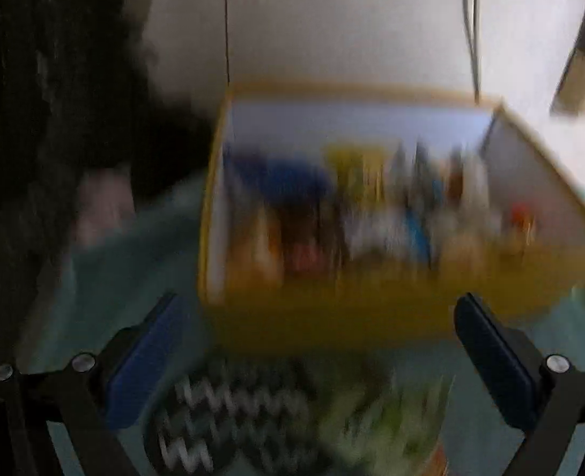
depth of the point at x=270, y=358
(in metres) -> roughly 0.236 m
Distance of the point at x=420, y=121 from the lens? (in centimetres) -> roughly 33.1 cm
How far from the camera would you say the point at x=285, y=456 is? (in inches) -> roughly 7.9 in
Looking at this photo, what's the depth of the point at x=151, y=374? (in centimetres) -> roughly 8.6 cm
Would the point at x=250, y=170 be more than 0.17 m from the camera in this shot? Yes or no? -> yes
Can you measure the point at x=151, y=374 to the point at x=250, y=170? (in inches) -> roughly 8.2 in
